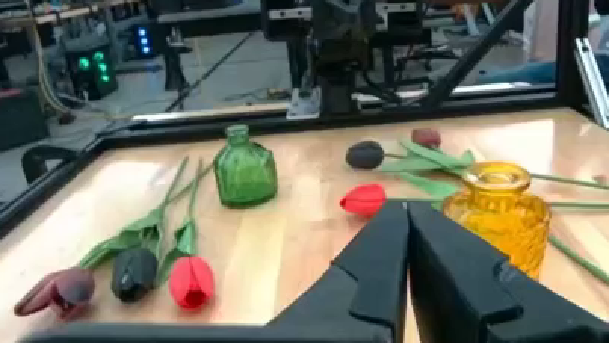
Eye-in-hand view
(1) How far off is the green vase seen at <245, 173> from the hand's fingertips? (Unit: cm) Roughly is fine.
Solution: approximately 44 cm
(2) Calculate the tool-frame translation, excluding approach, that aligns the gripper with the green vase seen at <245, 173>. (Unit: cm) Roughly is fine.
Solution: left: 14 cm, down: 15 cm
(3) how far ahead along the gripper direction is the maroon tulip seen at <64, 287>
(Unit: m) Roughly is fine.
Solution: approximately 0.21 m
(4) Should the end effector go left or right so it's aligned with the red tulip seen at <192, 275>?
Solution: left
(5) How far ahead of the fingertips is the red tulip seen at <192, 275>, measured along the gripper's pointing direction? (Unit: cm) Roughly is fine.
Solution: approximately 22 cm
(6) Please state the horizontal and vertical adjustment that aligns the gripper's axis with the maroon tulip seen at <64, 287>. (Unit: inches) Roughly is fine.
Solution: left: 9 in, down: 7 in
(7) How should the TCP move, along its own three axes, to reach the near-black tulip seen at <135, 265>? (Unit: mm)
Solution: left: 195 mm, down: 170 mm, forward: 242 mm
